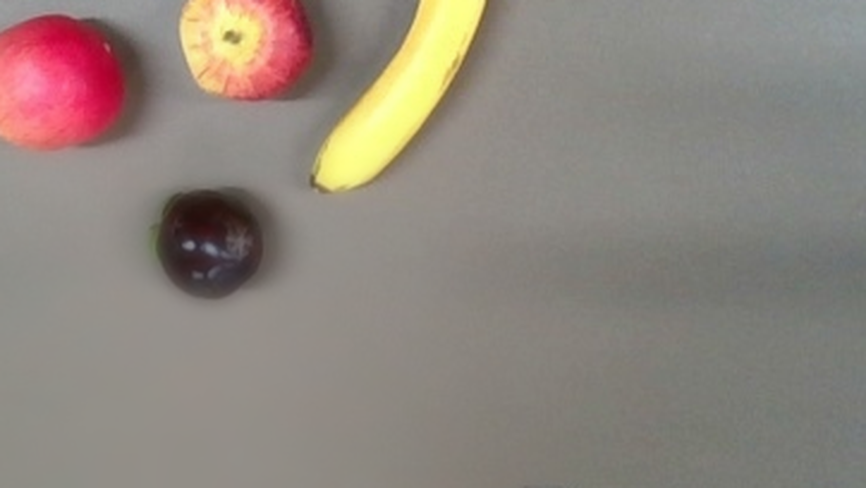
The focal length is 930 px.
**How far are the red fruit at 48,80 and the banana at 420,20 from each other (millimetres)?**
199 millimeters

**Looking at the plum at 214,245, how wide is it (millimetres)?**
60 millimeters

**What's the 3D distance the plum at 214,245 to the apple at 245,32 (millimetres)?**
118 millimeters

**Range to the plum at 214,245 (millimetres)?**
511 millimeters

